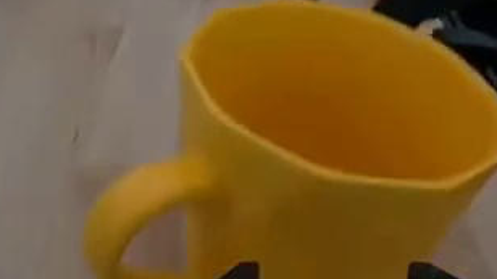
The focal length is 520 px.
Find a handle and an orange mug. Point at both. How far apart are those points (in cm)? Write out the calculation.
Handle: at (167, 184), depth ≈ 12.8 cm
Orange mug: at (339, 208), depth ≈ 12.1 cm
Gap in the image plane ≈ 4.2 cm
Depth gap = 12.8 - 12.1 = 0.7 cm
Total distance = √(gap in the image plane² + depth gap²) = √(4.2² + 0.7²) = 4.3 cm
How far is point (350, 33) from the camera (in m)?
0.176
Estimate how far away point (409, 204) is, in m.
0.124
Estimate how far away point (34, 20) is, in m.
0.304
